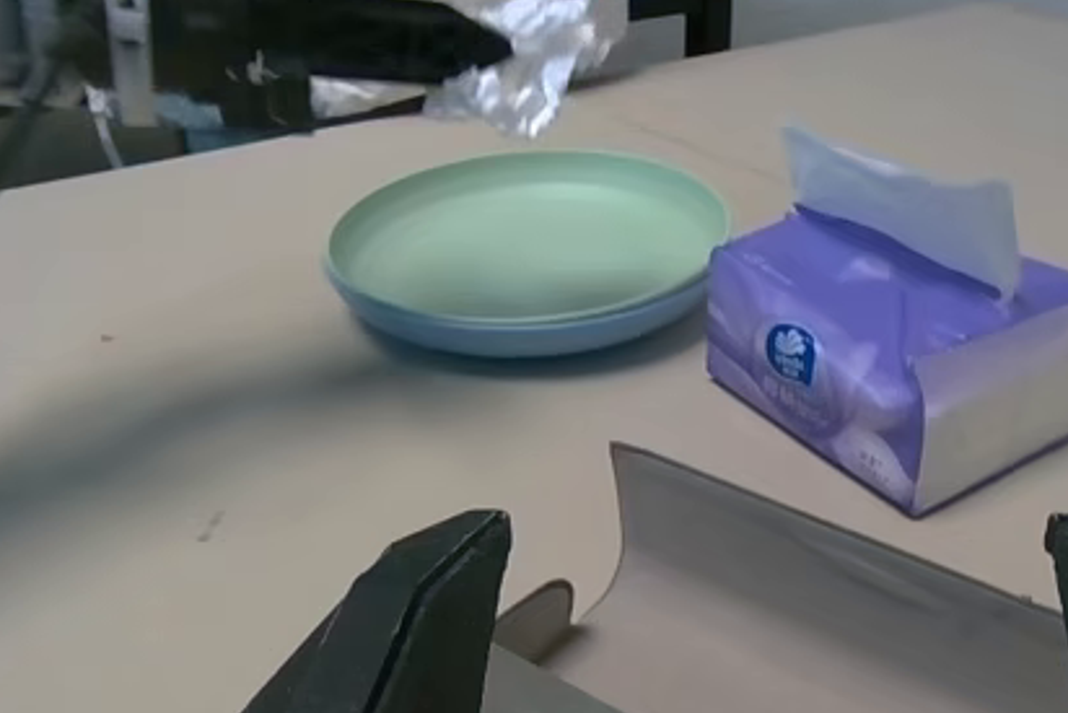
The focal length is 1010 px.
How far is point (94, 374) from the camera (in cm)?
40.9
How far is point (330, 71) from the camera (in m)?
0.327
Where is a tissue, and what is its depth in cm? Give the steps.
Position in the image: (885, 322)
Endpoints: (821, 451), (999, 184)
Span in pixels = sqrt((999 - 821)^2 + (451 - 184)^2) = 321 px
True span: about 10.8 cm
Distance = focal length * true span / span in pixels = 1010 * 10.8 / 321 = 34.0 cm
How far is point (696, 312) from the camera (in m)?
0.463
